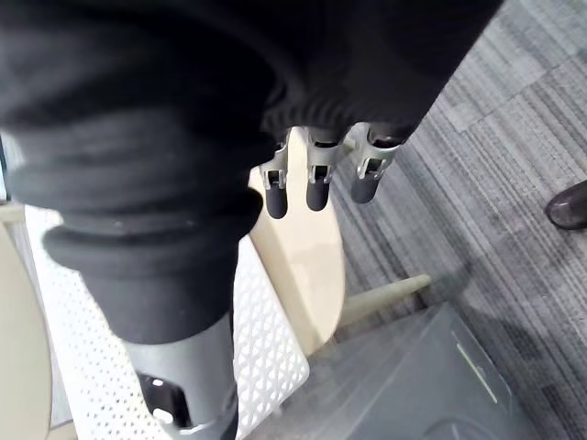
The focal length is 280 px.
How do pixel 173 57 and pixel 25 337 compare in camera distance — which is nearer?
pixel 173 57

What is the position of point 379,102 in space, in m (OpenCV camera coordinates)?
(0.025, -0.035, 0.074)

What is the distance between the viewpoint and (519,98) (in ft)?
1.626

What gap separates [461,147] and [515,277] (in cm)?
26.7

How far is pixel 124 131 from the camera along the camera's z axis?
4.0cm

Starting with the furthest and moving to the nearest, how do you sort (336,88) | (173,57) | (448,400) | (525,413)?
(525,413)
(448,400)
(336,88)
(173,57)

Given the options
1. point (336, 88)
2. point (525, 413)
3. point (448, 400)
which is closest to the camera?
point (336, 88)

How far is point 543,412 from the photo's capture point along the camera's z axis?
48.2 cm

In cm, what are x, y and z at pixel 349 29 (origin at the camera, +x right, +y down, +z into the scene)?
(1.2, -3.7, 5.0)

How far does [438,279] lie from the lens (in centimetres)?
58.4

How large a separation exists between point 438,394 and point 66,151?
0.385 meters

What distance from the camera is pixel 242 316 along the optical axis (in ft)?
0.795

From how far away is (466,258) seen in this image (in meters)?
0.553

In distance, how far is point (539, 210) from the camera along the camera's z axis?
0.484 meters

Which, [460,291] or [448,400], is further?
[460,291]

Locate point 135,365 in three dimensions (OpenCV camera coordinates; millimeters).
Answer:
(-33, 29, 60)

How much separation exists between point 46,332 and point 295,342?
392 millimetres

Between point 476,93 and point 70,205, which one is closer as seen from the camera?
point 70,205

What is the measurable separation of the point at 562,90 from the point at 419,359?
20.48 inches

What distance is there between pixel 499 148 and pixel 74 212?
658 millimetres

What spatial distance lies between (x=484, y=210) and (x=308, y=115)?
1.954 feet

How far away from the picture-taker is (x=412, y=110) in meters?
0.082

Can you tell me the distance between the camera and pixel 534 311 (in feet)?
1.606
